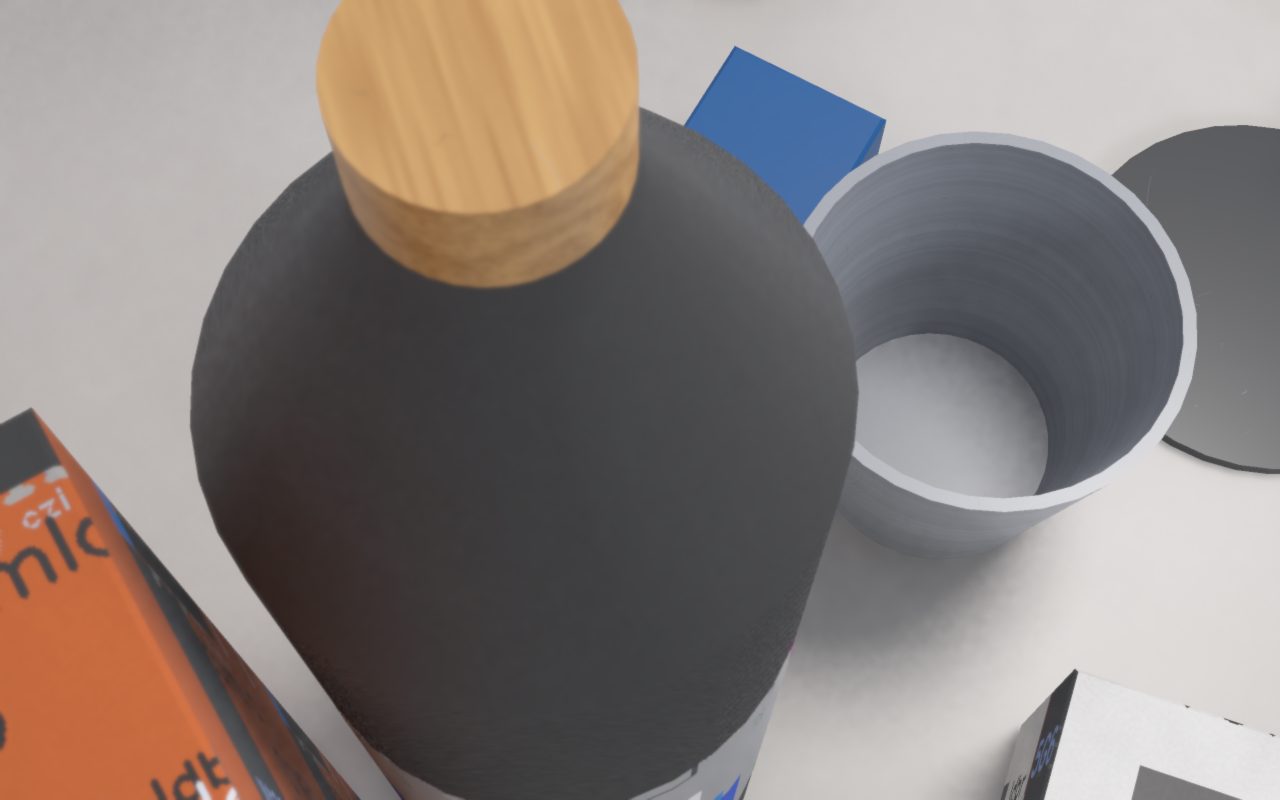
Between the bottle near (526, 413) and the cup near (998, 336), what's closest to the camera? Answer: The bottle
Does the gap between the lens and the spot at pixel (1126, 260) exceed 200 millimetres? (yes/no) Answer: Yes
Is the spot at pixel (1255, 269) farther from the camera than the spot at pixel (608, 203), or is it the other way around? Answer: The spot at pixel (1255, 269)
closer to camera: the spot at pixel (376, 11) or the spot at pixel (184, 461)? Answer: The spot at pixel (376, 11)
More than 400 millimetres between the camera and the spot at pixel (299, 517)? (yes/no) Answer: No
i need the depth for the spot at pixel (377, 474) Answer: Around 211 millimetres
